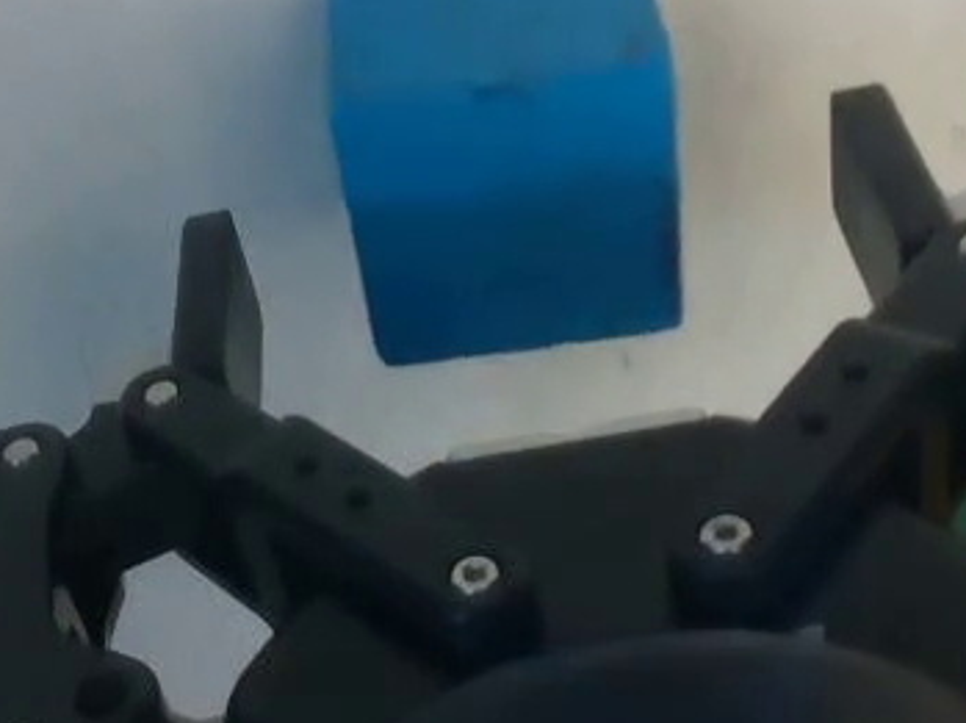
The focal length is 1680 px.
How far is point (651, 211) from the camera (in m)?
0.24
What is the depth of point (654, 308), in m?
0.26
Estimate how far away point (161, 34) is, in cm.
28.9
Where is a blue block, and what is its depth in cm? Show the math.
Position in the image: (502, 54)
Edges: (343, 163), (674, 113)
Apparent span = √((674 − 343)² + (163 − 113)²) = 335 px
Physical span ≈ 4.7 cm
Depth = focal length × physical span / apparent span = 1680 × 4.7 / 335 = 23.6 cm
